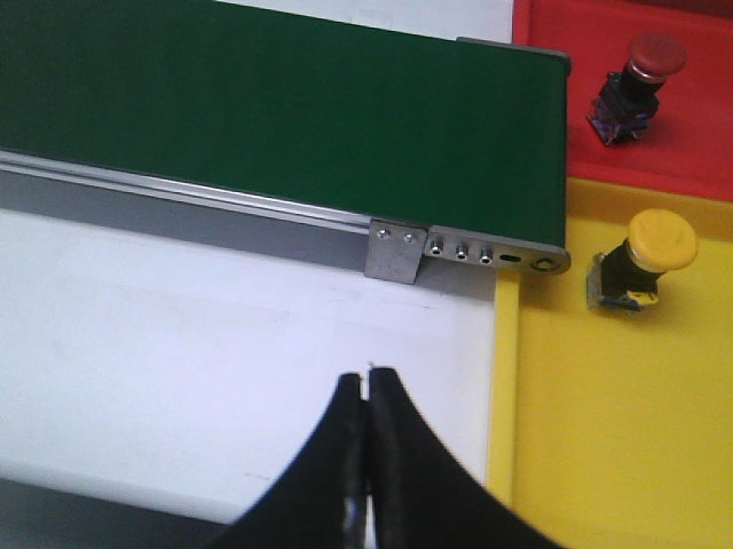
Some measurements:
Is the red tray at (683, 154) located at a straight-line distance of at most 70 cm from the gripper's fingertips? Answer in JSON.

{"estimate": true}

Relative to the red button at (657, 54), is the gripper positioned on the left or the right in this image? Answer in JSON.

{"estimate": "left"}

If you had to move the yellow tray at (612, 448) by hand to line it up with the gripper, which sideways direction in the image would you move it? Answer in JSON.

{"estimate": "left"}

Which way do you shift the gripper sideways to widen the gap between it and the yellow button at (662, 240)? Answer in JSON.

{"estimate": "left"}

